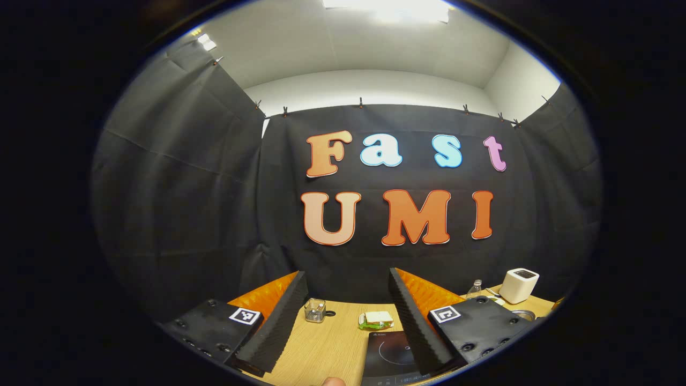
depth from camera for pixel (279,139)
Answer in m.
=> 1.154 metres from the camera.
Tell me the distance from the viewpoint to pixel (276,227). Answer in m.
=> Depth: 0.990 metres.
Can you tell how much farther the camera is from pixel (266,126) than from pixel (348,232) (m)?
=> Pixel (266,126) sits 0.288 metres further back.
What's the distance from my viewpoint to pixel (369,187) (m)?
=> I'd estimate 0.945 metres.
Guess how far pixel (253,195) is from the lens. Answer in m.
=> That's 0.979 metres.
What distance is pixel (256,230) from the camera at (m)?
=> Pixel (256,230) sits about 0.953 metres away.
What's the spatial distance between pixel (253,195) and pixel (276,227) (m)?
=> approx 0.267 metres
